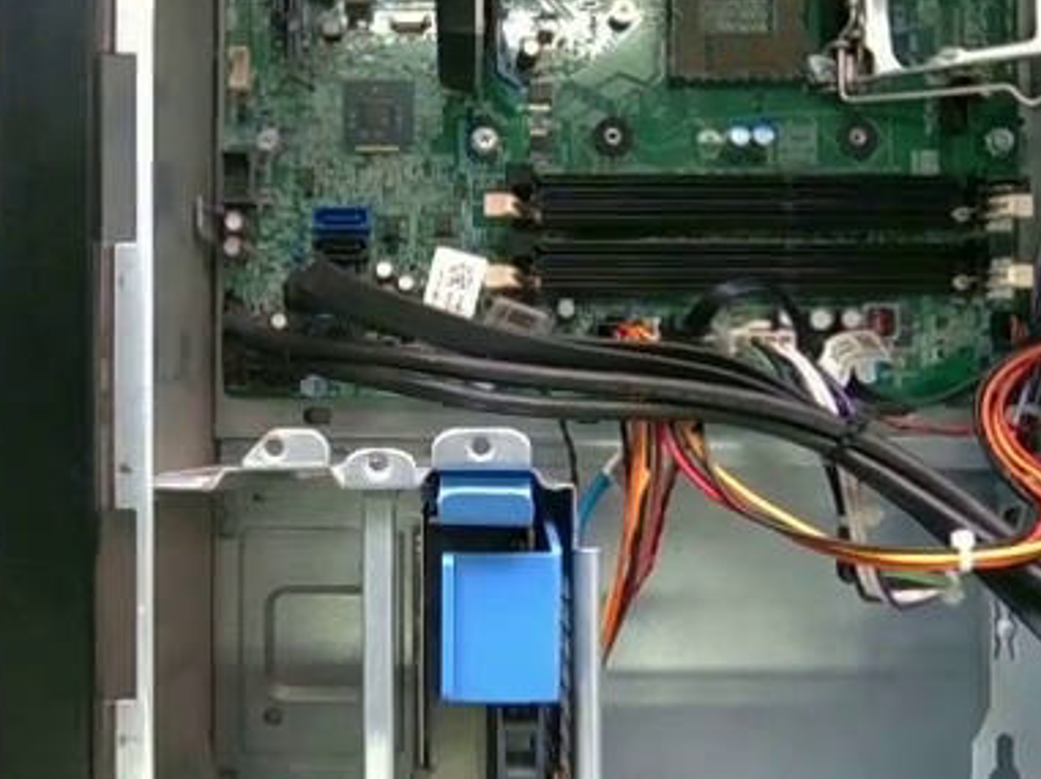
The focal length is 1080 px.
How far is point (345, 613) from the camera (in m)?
0.34
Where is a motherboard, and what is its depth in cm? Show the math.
Position in the image: (536, 1)
Edge pixels: (222, 68), (982, 83)
Apparent span = √((982 − 222)² + (83 − 68)²) = 760 px
Physical span ≈ 23.0 cm
Depth = focal length × physical span / apparent span = 1080 × 23.0 / 760 = 32.7 cm
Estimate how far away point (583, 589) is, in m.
0.20
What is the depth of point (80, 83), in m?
0.17
